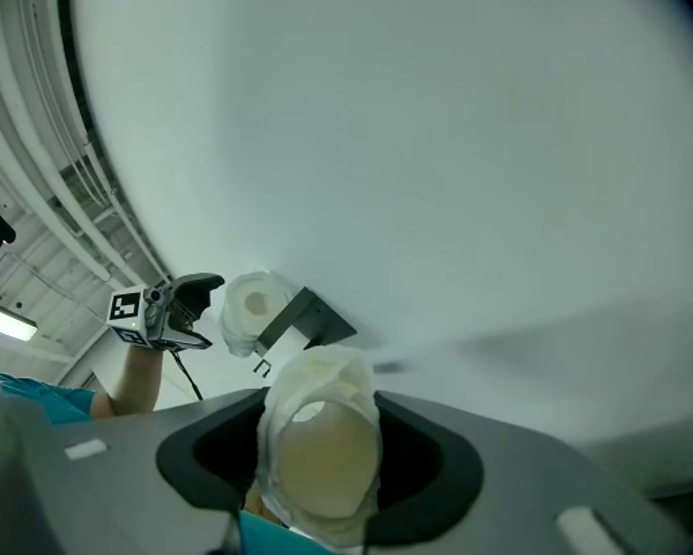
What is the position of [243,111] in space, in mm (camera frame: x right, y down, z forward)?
(-85, -147, 138)

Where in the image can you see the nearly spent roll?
(320,458)

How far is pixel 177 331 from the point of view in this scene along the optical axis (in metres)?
0.255

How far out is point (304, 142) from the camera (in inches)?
5.36

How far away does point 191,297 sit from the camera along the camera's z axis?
1.051 ft

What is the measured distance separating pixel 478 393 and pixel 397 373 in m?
0.113

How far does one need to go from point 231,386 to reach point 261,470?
7.769ft

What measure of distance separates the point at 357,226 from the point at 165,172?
1.408 feet

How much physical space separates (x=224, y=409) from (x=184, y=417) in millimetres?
17

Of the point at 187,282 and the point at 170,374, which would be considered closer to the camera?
the point at 187,282

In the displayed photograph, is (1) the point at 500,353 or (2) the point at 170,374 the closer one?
(1) the point at 500,353

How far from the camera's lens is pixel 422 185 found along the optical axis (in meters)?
0.116

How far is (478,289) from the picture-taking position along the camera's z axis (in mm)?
135

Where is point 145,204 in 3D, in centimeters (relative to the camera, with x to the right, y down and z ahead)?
(-82.9, -32.6, 60.4)

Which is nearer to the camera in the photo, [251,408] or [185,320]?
[251,408]

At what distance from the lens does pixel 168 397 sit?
1.519 m

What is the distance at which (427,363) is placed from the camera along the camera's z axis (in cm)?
22.3

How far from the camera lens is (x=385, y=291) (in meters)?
0.190
